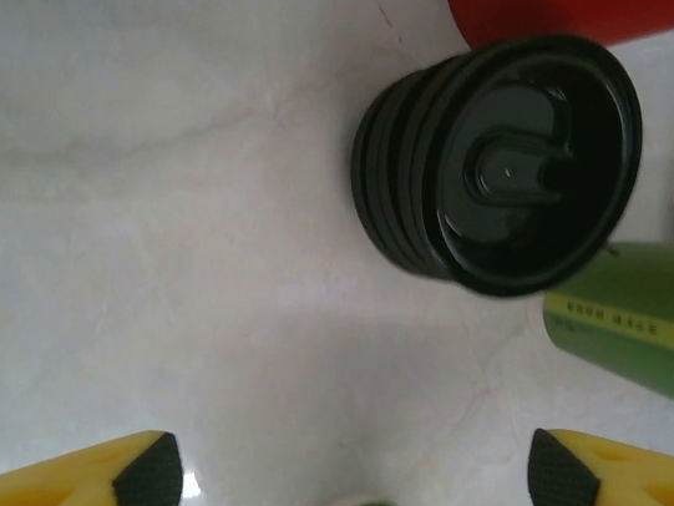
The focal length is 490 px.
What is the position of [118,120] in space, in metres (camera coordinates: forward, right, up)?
(0.165, -0.072, 0.044)

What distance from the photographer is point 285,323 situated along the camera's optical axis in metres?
0.205

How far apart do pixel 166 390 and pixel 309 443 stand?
0.233 ft

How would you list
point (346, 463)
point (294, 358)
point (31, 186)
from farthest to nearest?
point (346, 463), point (294, 358), point (31, 186)

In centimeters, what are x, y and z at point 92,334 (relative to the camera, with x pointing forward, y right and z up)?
(16.8, -8.3, -2.8)

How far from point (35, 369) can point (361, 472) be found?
15.1cm

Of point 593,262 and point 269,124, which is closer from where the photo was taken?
point 269,124

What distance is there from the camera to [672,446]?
16.02 inches

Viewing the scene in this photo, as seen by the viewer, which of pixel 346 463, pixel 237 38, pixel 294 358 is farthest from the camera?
pixel 346 463

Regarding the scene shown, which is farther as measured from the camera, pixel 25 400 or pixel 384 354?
pixel 384 354

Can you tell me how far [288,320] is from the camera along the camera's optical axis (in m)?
0.205

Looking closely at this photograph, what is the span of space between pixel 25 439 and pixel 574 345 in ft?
0.833

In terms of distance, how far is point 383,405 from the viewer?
0.237 meters

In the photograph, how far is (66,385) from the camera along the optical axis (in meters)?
0.166

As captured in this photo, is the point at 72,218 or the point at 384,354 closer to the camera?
the point at 72,218

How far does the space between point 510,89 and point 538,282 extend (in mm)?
71

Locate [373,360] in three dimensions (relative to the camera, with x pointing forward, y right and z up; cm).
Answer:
(23.0, 1.7, -5.1)

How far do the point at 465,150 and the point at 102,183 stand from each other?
12.4 cm

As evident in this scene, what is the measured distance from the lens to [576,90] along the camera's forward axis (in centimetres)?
17.9

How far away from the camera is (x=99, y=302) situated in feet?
0.551

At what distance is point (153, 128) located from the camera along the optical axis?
0.559 ft

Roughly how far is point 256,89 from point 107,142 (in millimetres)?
57

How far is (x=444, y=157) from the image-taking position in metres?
0.151
